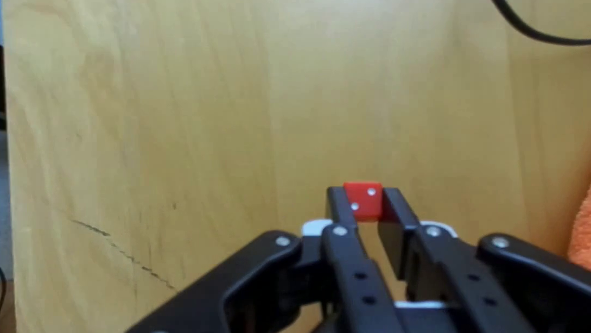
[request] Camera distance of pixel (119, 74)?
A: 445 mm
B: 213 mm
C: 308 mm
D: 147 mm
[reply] B
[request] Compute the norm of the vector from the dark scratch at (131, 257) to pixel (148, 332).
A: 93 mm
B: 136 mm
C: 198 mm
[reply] B
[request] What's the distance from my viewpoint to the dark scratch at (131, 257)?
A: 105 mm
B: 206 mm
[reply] B
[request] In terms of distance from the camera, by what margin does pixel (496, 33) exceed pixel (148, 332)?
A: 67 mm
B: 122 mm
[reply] B
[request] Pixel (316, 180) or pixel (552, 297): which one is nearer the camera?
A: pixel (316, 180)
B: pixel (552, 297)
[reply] B
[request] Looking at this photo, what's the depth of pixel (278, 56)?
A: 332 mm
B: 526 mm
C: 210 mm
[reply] C
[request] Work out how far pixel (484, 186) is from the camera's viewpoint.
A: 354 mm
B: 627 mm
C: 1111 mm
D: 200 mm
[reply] D
